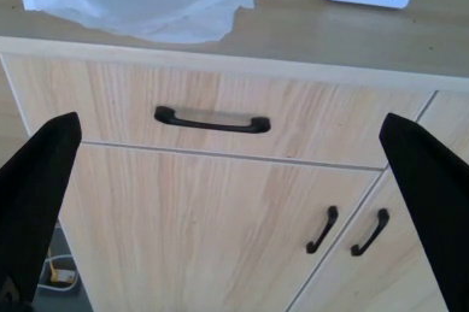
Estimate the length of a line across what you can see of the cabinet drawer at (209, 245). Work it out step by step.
Actual size: about 43.8 cm
Opposite edges: (66, 231), (320, 257)
Size in pixels = sqrt((320 - 66)^2 + (257 - 231)^2) = 255 px
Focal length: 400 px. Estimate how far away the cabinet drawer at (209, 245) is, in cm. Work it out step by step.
Depth = focal length * actual size / size in pixels = 400 * 43.8 / 255 = 68.7 cm
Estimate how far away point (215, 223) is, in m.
0.62
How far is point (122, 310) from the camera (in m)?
0.94
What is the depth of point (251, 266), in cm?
73.2
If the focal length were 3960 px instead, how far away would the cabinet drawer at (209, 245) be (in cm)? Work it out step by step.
Depth = focal length * actual size / size in pixels = 3960 * 43.8 / 255 = 680.2 cm
